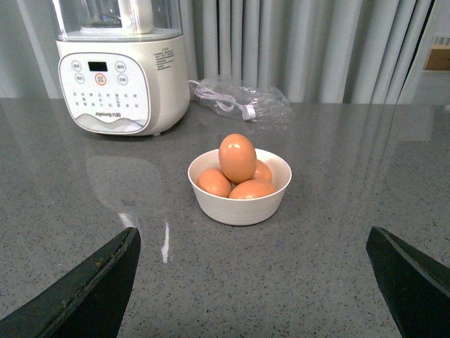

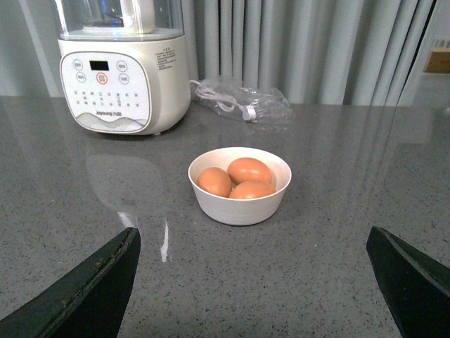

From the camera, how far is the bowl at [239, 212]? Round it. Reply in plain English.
Looks like 29 centimeters.
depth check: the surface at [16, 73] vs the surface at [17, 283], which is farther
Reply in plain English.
the surface at [16, 73]
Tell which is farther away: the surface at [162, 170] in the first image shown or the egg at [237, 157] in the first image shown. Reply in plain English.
That would be the surface at [162, 170] in the first image shown.
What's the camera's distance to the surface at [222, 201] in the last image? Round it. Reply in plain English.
I'd say 28 centimeters.
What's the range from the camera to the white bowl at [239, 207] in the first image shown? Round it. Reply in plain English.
Estimated at 28 centimeters.
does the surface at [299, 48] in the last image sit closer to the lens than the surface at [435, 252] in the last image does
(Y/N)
N
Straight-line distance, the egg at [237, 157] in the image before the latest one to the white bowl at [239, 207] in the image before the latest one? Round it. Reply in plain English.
My estimate is 5 centimeters.
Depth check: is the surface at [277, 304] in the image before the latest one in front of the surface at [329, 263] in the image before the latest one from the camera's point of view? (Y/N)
Y
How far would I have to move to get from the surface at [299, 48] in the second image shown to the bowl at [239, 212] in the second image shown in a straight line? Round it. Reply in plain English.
Approximately 53 centimeters.
